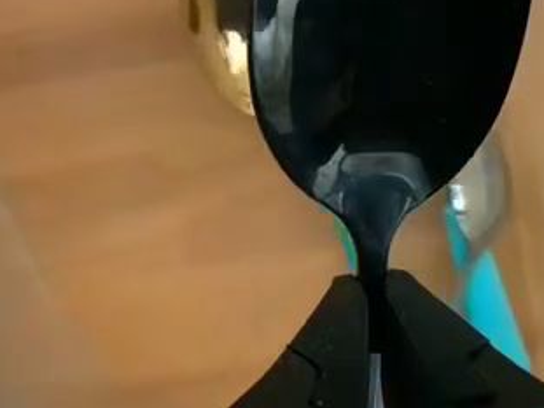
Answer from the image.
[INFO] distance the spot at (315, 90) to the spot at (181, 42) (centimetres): 9.2
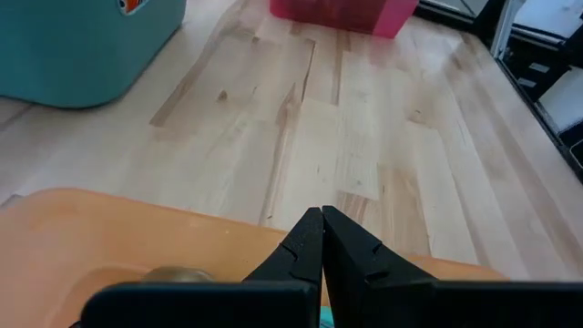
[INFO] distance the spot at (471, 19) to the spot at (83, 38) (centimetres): 77.0
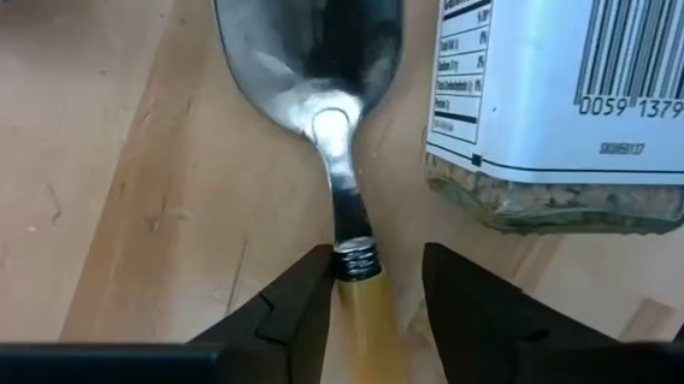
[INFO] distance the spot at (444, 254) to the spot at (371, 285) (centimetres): 2.0
